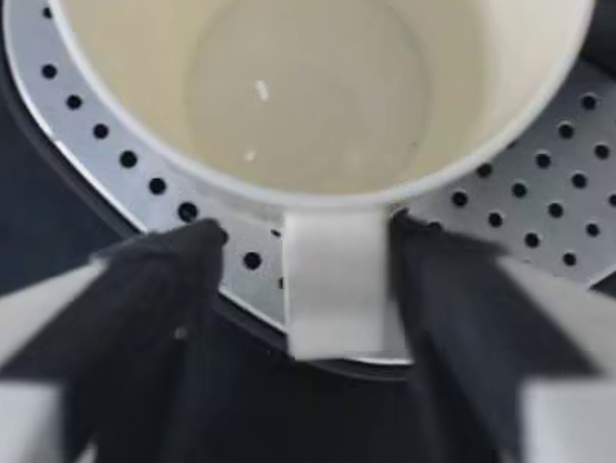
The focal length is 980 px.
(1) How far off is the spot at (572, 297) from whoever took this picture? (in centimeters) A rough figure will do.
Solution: 8 centimeters
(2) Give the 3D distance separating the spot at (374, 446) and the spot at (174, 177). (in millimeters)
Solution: 84 millimeters
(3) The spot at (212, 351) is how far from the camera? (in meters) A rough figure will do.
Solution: 0.25 meters
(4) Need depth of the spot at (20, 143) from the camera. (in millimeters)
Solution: 251 millimeters
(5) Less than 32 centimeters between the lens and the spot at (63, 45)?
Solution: yes
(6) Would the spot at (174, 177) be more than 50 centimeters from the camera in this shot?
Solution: no
